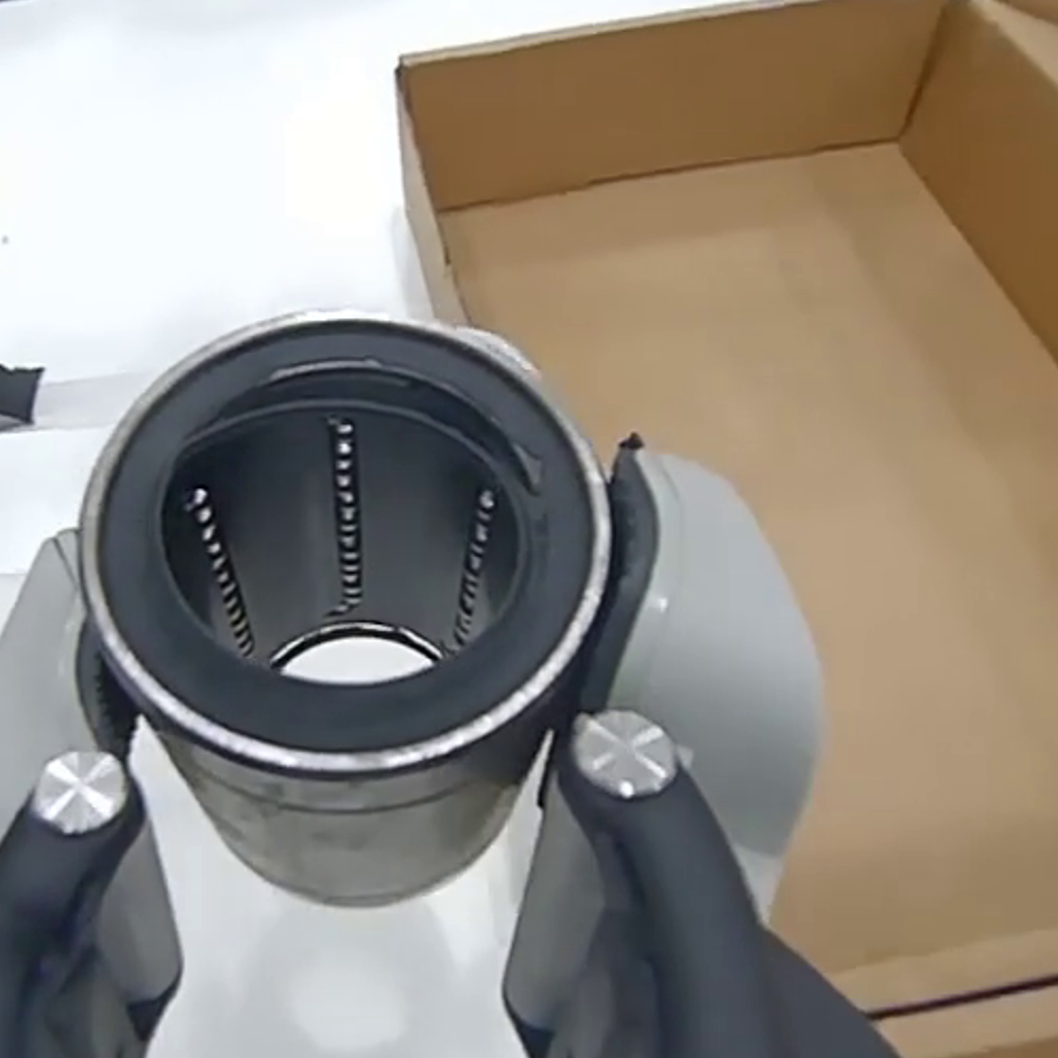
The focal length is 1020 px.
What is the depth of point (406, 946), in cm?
25.5
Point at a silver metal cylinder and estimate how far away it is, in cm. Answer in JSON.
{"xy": [343, 530], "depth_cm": 13.5}
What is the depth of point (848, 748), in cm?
27.0
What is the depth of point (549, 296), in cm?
37.5
